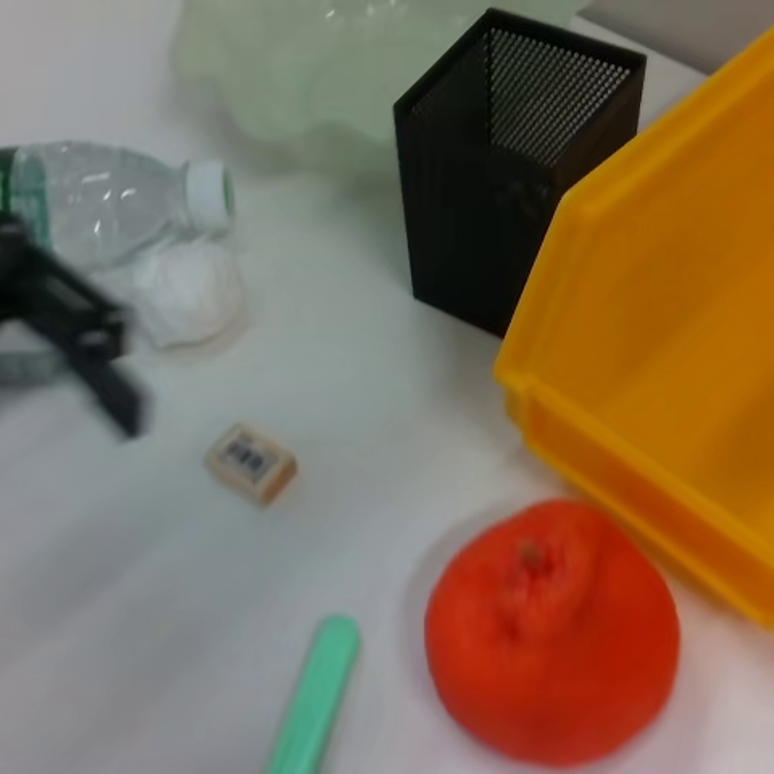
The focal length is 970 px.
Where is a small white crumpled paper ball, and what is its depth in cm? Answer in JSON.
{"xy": [191, 294], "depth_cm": 43.0}
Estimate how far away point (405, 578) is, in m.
0.378
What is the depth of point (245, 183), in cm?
52.2
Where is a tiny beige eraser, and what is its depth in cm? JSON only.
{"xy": [252, 461], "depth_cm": 40.4}
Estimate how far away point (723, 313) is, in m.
0.435
